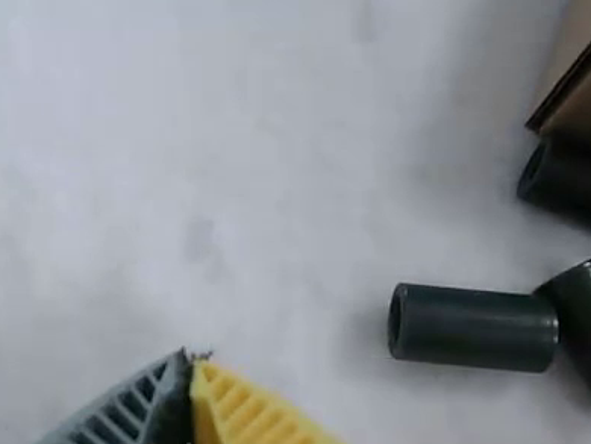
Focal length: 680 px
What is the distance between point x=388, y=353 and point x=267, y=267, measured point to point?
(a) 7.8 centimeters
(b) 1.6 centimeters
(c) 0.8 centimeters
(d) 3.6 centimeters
d

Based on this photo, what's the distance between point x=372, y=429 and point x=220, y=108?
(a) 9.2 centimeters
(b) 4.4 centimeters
a

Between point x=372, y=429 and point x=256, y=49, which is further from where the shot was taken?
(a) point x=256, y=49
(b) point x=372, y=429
a

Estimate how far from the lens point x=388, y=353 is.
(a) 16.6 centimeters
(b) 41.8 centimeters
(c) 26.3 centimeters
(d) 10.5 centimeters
a

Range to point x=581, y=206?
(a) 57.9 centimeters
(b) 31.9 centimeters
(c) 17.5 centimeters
c

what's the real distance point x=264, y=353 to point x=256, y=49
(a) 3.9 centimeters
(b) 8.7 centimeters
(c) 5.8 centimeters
b

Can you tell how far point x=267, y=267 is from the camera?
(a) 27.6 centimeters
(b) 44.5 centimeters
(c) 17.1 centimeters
c

